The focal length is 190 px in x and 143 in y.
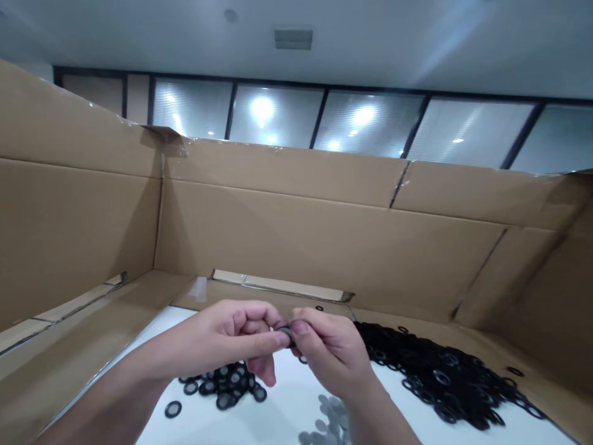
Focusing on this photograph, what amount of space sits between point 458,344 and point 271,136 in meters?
4.656

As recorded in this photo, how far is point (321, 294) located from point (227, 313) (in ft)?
2.157

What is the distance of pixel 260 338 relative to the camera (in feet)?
0.523

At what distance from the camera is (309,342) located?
16.3 cm

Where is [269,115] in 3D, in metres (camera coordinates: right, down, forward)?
(-0.442, -2.191, 3.029)

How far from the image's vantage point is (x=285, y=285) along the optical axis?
77.2 cm

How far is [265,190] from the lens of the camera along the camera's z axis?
24.12 inches

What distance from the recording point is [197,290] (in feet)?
1.907

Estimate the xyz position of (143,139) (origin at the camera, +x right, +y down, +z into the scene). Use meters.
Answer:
(-0.427, -0.313, 0.480)

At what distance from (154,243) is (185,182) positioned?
0.325m

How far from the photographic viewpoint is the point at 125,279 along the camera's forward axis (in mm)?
520

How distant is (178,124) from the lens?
8.972ft

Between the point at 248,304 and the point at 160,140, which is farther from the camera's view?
the point at 160,140

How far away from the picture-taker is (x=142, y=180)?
0.492 meters

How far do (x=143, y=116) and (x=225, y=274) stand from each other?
2.938 m

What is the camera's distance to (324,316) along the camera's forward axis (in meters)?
0.183

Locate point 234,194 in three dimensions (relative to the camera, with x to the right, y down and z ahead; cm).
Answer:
(-20.3, -11.8, 60.4)

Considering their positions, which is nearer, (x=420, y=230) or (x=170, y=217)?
(x=170, y=217)

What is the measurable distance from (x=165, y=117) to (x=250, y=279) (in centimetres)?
314.2

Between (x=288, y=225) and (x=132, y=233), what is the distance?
0.487 m
